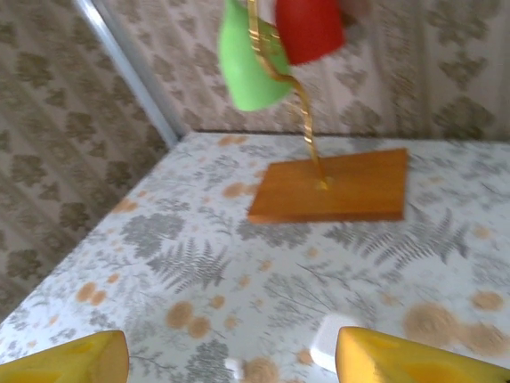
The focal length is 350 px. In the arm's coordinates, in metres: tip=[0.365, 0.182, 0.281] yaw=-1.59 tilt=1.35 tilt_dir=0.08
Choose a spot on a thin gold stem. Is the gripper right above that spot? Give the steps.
Thin gold stem: at (308, 134)
Where the gripper would land: below the picture
Gap right in the picture: about 0.051 m
Gap up in the picture: about 0.364 m
Picture right, in the arm's axes = (cos(yaw), sin(yaw)) = (cos(-1.59), sin(-1.59)) = (-0.019, -1.000)
Picture up, in the arm's axes = (-sin(yaw), cos(yaw)) = (1.000, -0.019)
Move = gap right * picture right + gap up * picture up = 0.051 * (-0.019, -1.000) + 0.364 * (1.000, -0.019) = (0.363, -0.058) m
Target = tip + move = (0.365, 0.182) + (0.363, -0.058) = (0.728, 0.124) m
Length of the move = sqrt(0.363^2 + (-0.058)^2) = 0.368 m
Lined up (within 0.02 m)? 0.368 >= 0.02, so no
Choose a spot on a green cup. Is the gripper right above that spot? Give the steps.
Green cup: at (247, 53)
Where the gripper would land: below the picture
Gap right in the picture: about 0.017 m
Gap up in the picture: about 0.366 m
Picture right, in the arm's axes = (cos(yaw), sin(yaw)) = (cos(-1.59), sin(-1.59)) = (-0.019, -1.000)
Picture up, in the arm's axes = (-sin(yaw), cos(yaw)) = (1.000, -0.019)
Move = gap right * picture right + gap up * picture up = 0.017 * (-0.019, -1.000) + 0.366 * (1.000, -0.019) = (0.366, -0.024) m
Target = tip + move = (0.365, 0.182) + (0.366, -0.024) = (0.731, 0.158) m
Length of the move = sqrt(0.366^2 + (-0.024)^2) = 0.367 m
Lined up (within 0.02 m)? 0.367 >= 0.02, so no
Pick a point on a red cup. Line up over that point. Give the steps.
Red cup: at (310, 27)
Where the gripper would land: below the picture
Gap right in the picture: about 0.092 m
Gap up in the picture: about 0.395 m
Picture right, in the arm's axes = (cos(yaw), sin(yaw)) = (cos(-1.59), sin(-1.59)) = (-0.019, -1.000)
Picture up, in the arm's axes = (-sin(yaw), cos(yaw)) = (1.000, -0.019)
Move = gap right * picture right + gap up * picture up = 0.092 * (-0.019, -1.000) + 0.395 * (1.000, -0.019) = (0.393, -0.100) m
Target = tip + move = (0.365, 0.182) + (0.393, -0.100) = (0.758, 0.082) m
Length of the move = sqrt(0.393^2 + (-0.100)^2) = 0.406 m
Lined up before moving (within 0.02 m)? 0.406 >= 0.02, so no
